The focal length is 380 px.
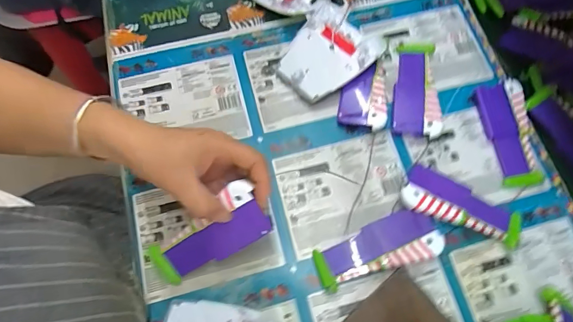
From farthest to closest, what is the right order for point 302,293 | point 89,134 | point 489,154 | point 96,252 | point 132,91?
point 132,91 → point 489,154 → point 302,293 → point 89,134 → point 96,252

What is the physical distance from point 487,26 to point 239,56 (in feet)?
1.01

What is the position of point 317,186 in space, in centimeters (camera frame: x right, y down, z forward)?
(3.3, 2.7, 39.5)

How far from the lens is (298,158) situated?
1.336 ft

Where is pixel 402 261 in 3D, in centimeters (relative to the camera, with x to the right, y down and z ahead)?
(11.0, 9.5, 35.1)

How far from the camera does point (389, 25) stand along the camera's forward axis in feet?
1.51

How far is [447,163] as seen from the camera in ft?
1.31

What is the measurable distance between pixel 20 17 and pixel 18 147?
58.4 cm

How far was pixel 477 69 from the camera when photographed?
43.4 cm

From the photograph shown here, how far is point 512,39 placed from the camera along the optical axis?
440 mm

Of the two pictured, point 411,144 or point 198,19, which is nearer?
point 411,144

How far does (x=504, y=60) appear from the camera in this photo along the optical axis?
17.37 inches

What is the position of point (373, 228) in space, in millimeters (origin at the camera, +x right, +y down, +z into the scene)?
(87, 67, 371)

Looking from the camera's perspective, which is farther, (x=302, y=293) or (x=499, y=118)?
(x=499, y=118)

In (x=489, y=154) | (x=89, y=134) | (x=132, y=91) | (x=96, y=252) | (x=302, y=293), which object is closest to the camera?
(x=96, y=252)

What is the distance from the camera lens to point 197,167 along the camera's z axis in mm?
316

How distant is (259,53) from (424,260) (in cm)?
29.5

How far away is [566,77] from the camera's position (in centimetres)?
42.5

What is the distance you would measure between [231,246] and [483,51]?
0.37 meters

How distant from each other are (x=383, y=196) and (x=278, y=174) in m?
0.11

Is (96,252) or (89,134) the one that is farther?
(89,134)

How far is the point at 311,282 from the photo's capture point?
0.36 meters

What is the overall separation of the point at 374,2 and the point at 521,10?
0.18 meters
